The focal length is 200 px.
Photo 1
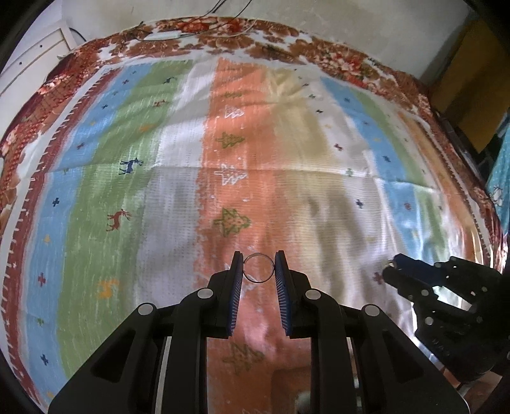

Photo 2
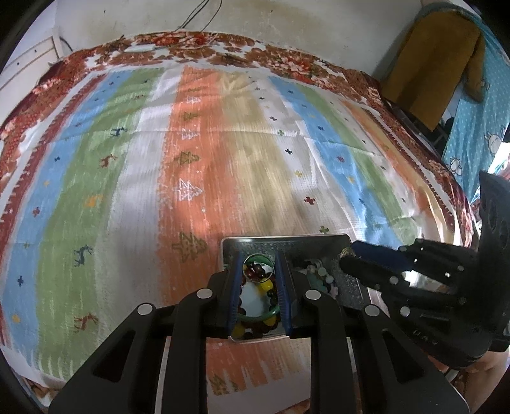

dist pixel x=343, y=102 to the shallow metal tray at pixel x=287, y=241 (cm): 81.5
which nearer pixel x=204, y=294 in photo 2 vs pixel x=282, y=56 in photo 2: pixel x=204, y=294 in photo 2
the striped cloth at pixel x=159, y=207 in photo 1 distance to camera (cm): 21.0
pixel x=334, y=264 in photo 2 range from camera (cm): 22.6
